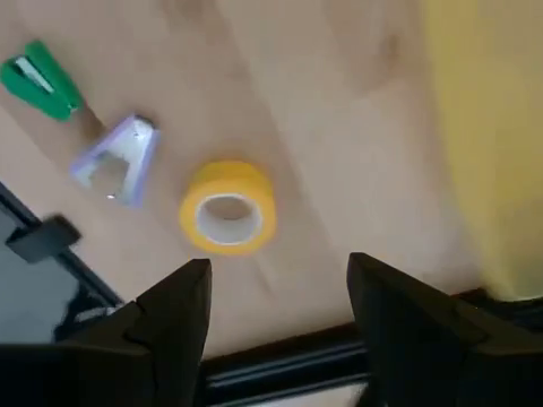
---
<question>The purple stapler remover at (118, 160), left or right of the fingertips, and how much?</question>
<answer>Left by 8.8 cm.</answer>
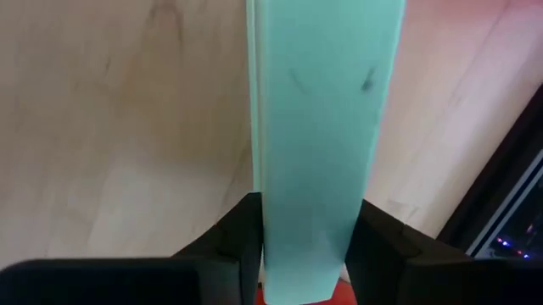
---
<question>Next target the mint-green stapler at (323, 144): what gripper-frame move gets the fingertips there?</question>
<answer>Right by 0.1 cm, up by 3.6 cm, back by 3.7 cm.</answer>
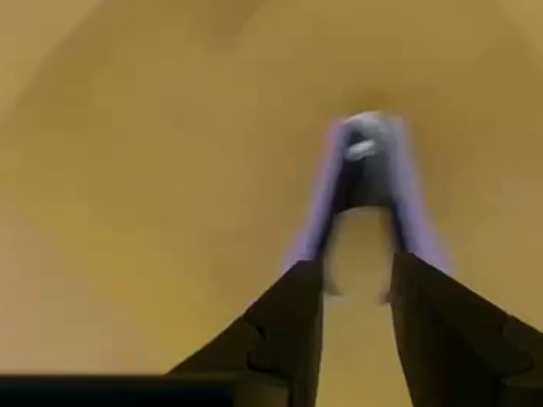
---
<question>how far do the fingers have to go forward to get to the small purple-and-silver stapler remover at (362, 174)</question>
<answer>4.8 cm.</answer>
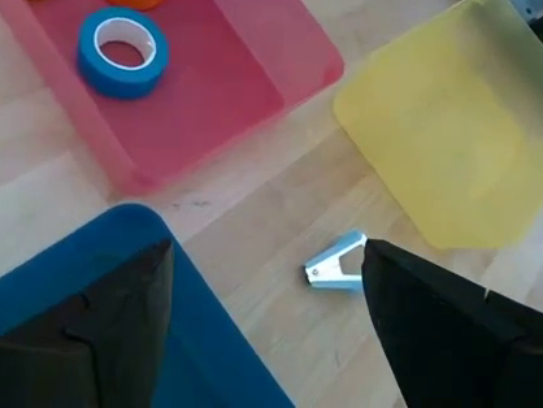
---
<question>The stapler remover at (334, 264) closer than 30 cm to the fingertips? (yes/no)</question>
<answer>Yes.</answer>
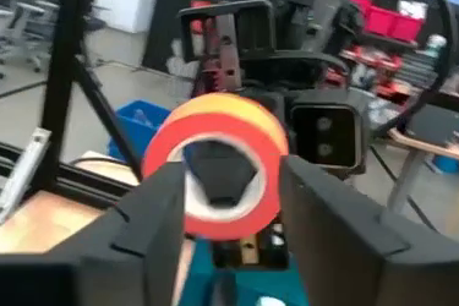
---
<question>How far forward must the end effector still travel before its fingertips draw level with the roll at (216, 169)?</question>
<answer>4.5 cm.</answer>
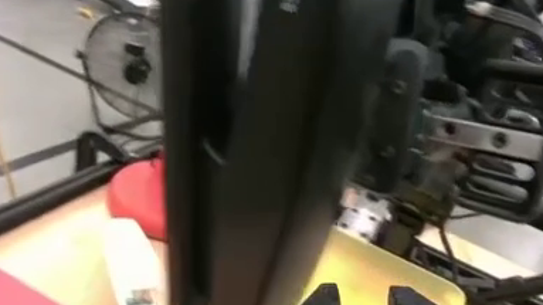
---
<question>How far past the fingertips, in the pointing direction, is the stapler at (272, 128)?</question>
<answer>2.2 cm.</answer>
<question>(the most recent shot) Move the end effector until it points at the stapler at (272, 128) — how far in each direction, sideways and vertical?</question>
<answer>Left by 2.2 cm, up by 3.7 cm.</answer>
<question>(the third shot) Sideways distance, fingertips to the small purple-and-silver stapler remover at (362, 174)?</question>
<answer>Right by 0.6 cm.</answer>
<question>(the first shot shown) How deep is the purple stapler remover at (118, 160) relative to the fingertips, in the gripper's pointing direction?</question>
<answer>12.3 cm.</answer>
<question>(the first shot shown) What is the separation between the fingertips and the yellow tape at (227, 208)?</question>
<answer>15.1 cm.</answer>
